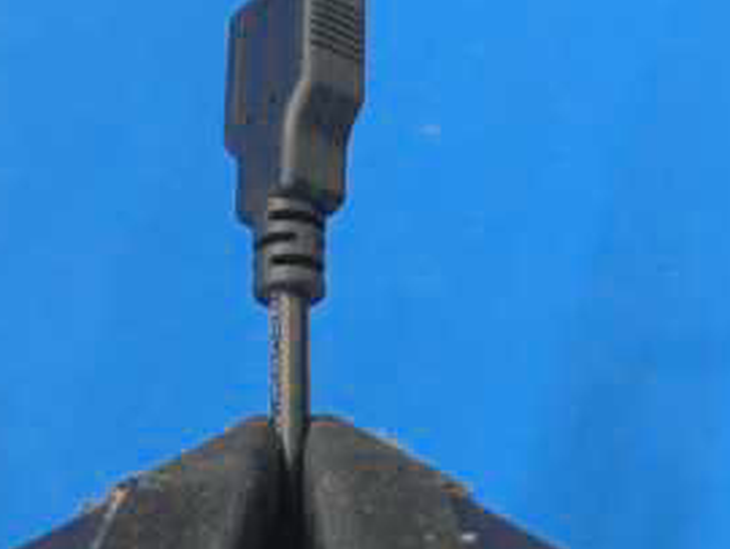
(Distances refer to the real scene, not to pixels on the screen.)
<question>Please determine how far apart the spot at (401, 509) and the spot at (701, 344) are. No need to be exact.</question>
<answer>approximately 125 mm</answer>
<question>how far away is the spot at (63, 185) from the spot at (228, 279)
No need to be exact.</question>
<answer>approximately 28 mm</answer>
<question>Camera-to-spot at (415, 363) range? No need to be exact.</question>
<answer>approximately 235 mm</answer>
